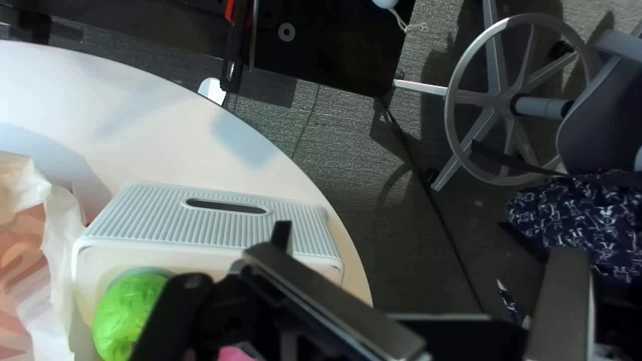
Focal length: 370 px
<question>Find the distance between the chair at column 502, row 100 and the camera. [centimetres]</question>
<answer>roughly 115.2 cm</answer>
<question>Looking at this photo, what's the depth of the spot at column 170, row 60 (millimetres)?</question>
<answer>roughly 1085 mm</answer>
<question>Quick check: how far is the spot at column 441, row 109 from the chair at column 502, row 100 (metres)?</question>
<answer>roughly 0.202 m</answer>
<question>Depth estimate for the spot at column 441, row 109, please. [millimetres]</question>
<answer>roughly 1293 mm</answer>
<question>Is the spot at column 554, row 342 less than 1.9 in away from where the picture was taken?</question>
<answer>no</answer>
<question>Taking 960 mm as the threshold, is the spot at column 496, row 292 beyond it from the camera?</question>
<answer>yes</answer>
